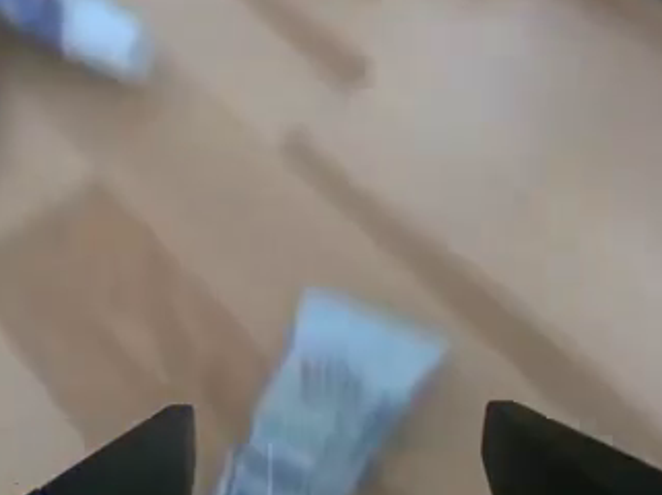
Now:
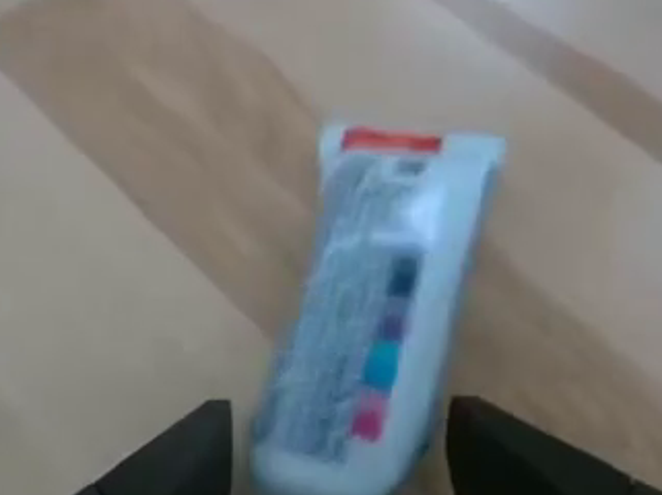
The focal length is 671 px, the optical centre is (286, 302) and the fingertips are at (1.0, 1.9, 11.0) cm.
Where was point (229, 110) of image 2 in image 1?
[181, 353]
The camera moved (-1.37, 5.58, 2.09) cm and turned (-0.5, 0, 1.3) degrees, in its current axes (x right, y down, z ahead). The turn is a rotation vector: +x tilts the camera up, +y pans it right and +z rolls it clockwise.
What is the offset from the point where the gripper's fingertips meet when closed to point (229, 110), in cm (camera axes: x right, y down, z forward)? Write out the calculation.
Match in image 1: (181, 353)
Lens distortion: small
Without the rotation = (181, 353) rotated by (0.5, 0, -1.3) degrees = (182, 349)
Parallax in y = 349 − 110 = 239 px
Pixels from centre = 349 − 302 = 47 px
Depth = (focal length × move down − pixels from centre × move ahead) ÷ parallax = (671 × 5.58 − 47 × 2.09) ÷ 239 = (3744.18 − 98.23) ÷ 239 = 3645.95 ÷ 239 = 15.3 cm
Right of the camera = (x − centre x) × depth ÷ focal length = (229 − 286) × 15.3 ÷ 671 = -1.3 cm
Down from the camera = (y − centre y) × depth ÷ focal length = (110 − 302) × 15.3 ÷ 671 = -4.4 cm
Offset = (right, down, depth) − fingertips = (-1.3, -4.4, 15.3) − (1.0, 1.9, 11.0) = (-2.3, -6.3, 4.3) cm
Would closing now pinch that exact spot? no
